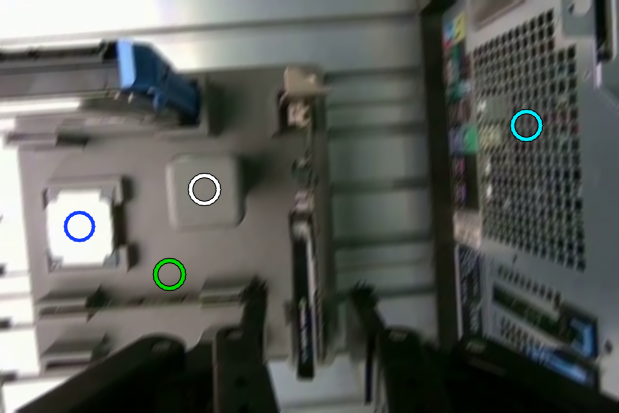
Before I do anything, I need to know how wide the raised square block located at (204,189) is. 29 mm
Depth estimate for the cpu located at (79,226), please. 290 mm
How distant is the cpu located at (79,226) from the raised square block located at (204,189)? 166 mm
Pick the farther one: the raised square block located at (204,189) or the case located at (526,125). the case
